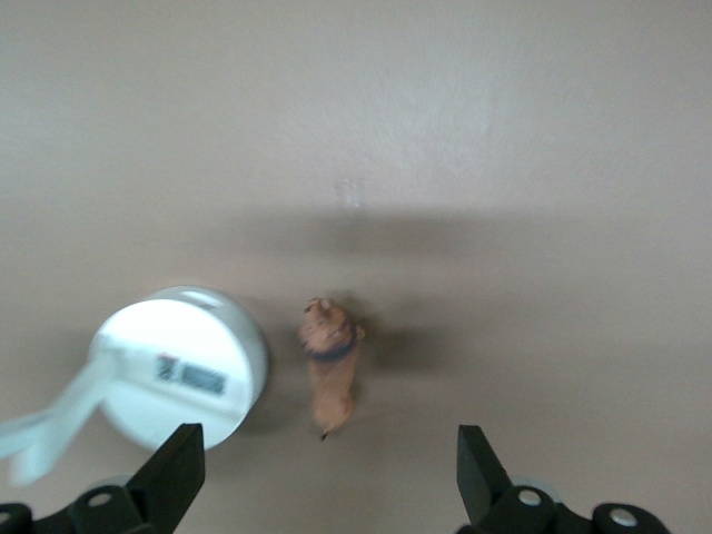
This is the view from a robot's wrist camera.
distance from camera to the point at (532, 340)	30.7 centimetres
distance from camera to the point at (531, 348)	30.9 centimetres
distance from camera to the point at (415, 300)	30.9 centimetres
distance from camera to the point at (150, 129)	29.9 centimetres
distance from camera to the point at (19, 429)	20.8 centimetres
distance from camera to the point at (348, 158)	29.2 centimetres
